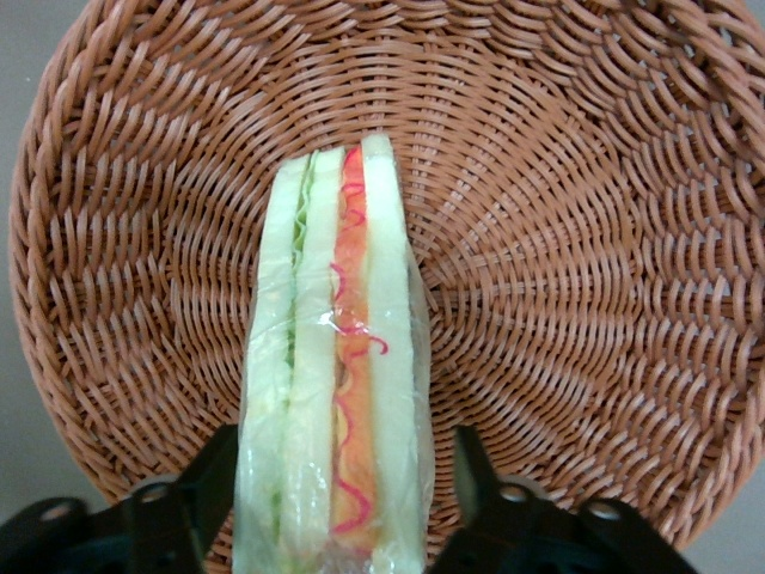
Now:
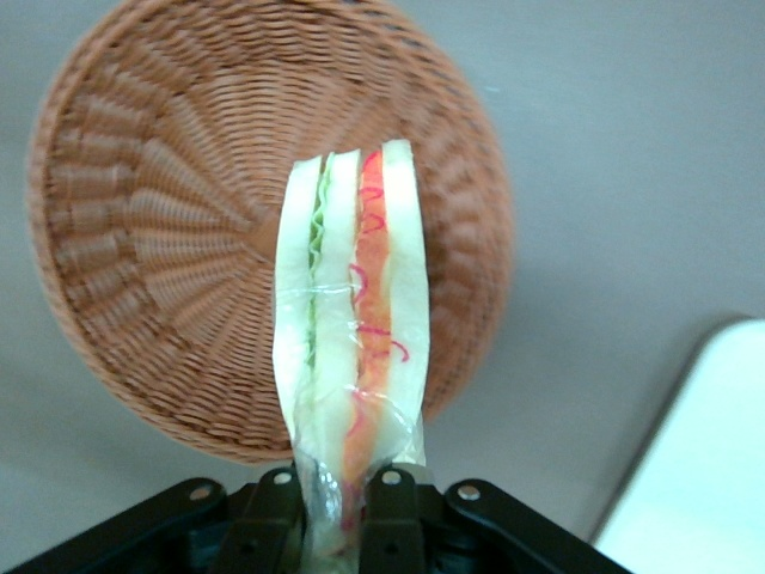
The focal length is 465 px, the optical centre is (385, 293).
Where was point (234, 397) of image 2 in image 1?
hidden
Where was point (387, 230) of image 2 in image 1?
moved
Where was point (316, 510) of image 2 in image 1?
moved
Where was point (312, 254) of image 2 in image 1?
moved
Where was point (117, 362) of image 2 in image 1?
[96, 413]
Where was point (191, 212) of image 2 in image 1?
hidden
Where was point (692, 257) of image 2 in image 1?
out of view
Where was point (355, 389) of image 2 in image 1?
moved
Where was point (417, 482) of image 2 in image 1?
on the gripper
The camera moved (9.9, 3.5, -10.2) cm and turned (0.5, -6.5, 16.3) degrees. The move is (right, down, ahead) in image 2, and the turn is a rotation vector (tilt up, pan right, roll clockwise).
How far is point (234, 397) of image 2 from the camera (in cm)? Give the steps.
Same point in image 1: hidden, so can't triangulate
Depth ≈ 32.9 cm
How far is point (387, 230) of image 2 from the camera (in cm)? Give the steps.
Same point in image 1: it moved, so can't triangulate
Depth ≈ 16.3 cm
